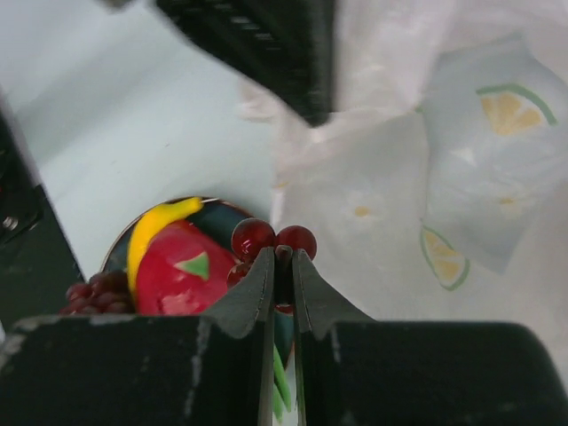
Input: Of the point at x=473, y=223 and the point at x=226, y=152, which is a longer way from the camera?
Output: point at x=226, y=152
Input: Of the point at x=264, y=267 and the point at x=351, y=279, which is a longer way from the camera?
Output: point at x=351, y=279
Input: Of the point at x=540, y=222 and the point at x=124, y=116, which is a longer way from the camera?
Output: point at x=124, y=116
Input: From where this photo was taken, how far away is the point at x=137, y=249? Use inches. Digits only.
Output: 12.7
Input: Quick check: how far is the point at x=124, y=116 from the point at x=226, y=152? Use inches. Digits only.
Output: 5.7
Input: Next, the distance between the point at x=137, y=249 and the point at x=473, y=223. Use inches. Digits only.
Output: 12.2
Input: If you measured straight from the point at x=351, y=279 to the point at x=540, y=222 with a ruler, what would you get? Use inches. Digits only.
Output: 6.8
